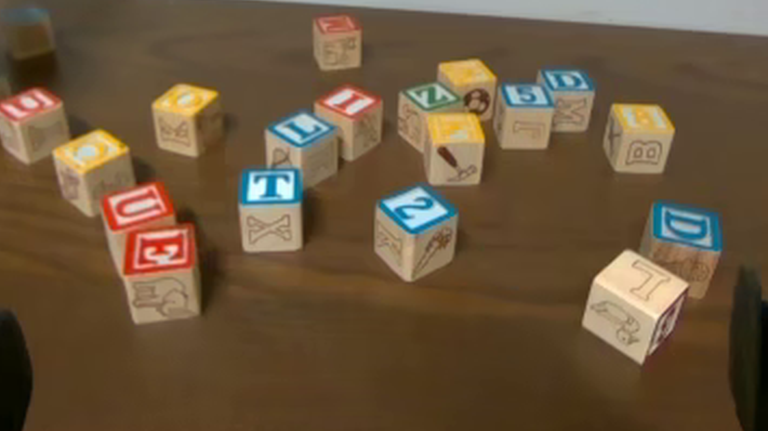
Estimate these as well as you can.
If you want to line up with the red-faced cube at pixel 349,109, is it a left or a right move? left
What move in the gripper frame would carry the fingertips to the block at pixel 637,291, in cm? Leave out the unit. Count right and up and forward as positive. (11, -12, 17)
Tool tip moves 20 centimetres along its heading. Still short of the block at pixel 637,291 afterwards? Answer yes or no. no
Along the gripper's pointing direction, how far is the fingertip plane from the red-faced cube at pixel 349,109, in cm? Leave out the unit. 31
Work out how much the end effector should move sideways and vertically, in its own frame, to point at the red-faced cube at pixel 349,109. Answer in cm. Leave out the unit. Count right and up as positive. (-2, -10)
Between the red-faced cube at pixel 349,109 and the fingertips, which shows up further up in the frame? the red-faced cube at pixel 349,109
